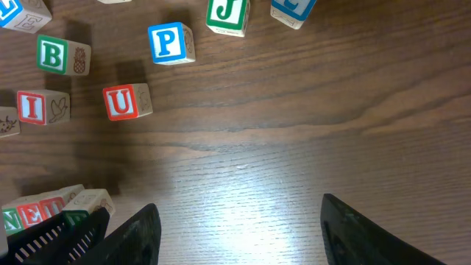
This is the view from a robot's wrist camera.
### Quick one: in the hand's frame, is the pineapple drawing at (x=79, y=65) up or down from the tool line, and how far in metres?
up by 0.034

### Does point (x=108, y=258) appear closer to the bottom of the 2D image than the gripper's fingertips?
yes

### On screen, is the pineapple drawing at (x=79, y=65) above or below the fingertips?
above

